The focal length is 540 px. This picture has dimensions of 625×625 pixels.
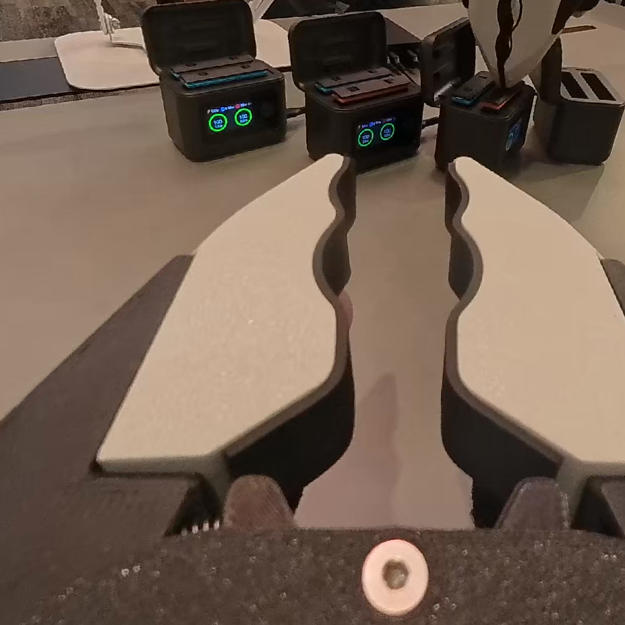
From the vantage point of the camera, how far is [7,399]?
243mm

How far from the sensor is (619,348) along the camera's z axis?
0.241ft

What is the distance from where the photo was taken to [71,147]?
1.287 feet

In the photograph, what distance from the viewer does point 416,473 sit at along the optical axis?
0.208 m

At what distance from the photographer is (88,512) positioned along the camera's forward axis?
6.7 cm

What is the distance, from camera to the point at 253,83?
35.1 centimetres

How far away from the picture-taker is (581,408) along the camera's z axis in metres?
0.068
